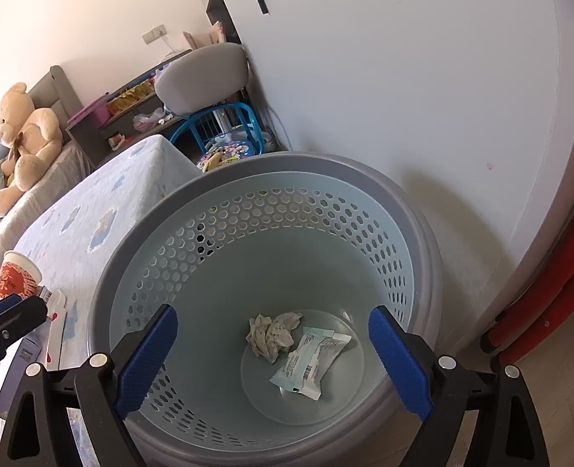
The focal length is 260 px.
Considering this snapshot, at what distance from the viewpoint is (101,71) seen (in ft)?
4.168

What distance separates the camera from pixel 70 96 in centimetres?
121.7

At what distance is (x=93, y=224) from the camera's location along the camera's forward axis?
0.339 metres

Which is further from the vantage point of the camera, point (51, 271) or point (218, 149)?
point (218, 149)

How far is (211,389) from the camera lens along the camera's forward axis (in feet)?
0.856

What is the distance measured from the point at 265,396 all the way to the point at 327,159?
1.037 feet

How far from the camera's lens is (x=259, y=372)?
1.132ft

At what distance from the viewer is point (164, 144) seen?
503 millimetres

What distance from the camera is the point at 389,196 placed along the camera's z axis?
0.171 m

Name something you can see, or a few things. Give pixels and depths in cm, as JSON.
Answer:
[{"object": "crumpled tissue", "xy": [273, 330], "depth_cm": 35.2}, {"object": "grey perforated bin", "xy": [409, 216], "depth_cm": 15.2}, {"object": "white wrapper", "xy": [309, 362], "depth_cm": 31.4}]

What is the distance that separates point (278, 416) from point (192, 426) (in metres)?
0.193

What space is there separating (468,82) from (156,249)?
0.306m

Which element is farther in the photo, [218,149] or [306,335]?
[218,149]

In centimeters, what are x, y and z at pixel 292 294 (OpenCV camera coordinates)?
(0.8, 8.7, 36.7)

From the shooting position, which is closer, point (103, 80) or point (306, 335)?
point (306, 335)

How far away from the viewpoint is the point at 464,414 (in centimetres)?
4.6

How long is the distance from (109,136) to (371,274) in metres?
1.761

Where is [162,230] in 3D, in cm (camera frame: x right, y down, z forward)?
(-12.6, -0.3, 24.4)
